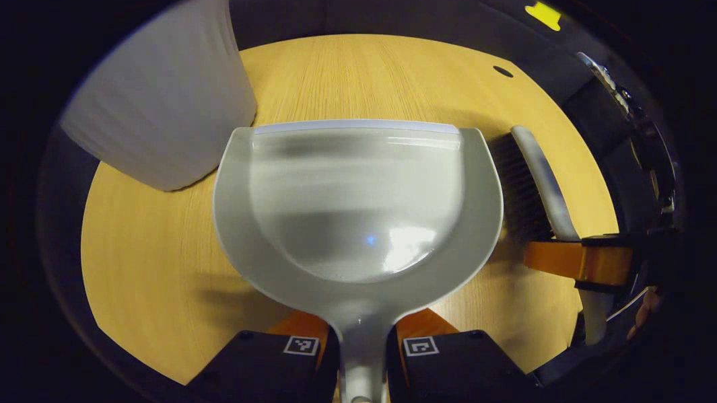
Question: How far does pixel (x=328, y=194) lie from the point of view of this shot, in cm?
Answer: Around 14.7 centimetres

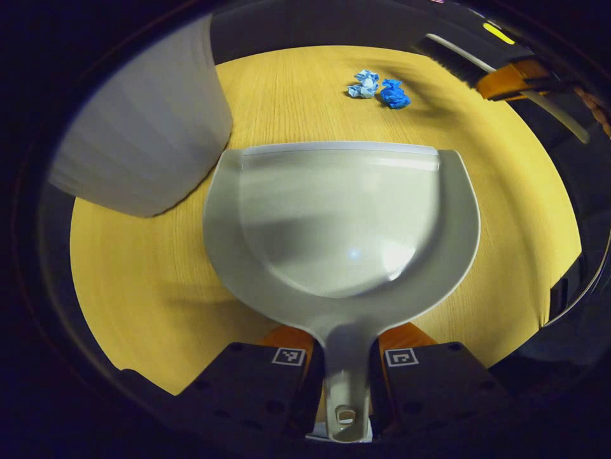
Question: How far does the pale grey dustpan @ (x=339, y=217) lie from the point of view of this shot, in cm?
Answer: Around 14.6 centimetres

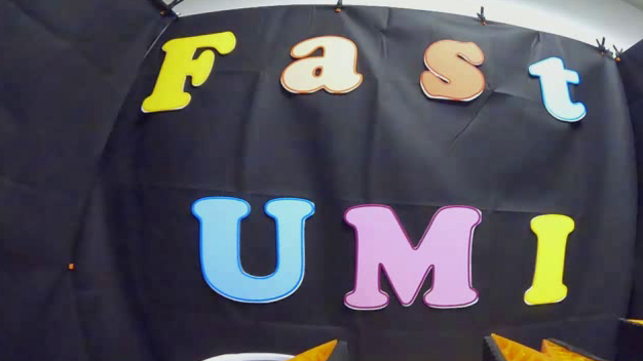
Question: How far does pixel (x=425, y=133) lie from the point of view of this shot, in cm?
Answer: Around 55.2 centimetres

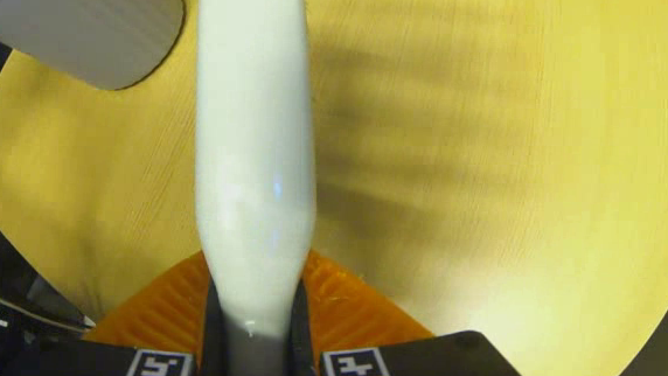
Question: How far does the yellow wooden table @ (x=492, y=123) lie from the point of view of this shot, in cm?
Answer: Around 22.7 centimetres

